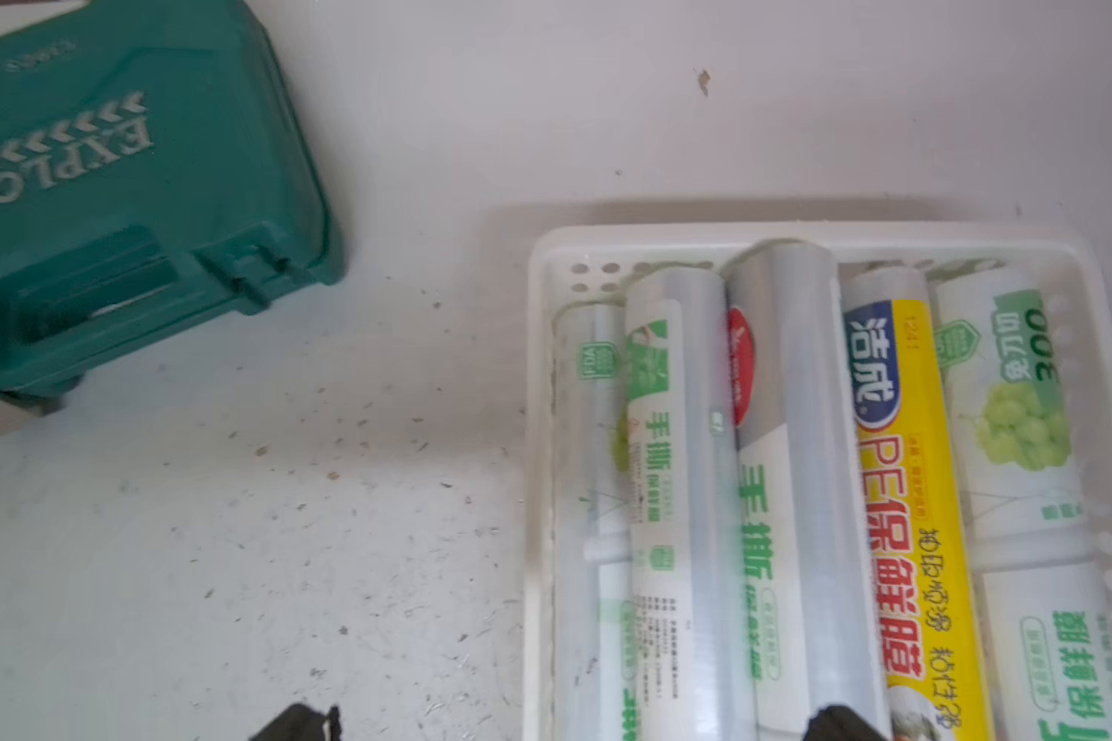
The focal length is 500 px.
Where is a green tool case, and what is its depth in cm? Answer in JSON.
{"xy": [47, 233], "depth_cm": 25.7}
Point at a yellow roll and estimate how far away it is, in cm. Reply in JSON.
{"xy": [919, 544], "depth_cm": 20.1}
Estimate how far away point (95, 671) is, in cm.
26.7
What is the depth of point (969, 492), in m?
0.209
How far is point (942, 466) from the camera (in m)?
0.209
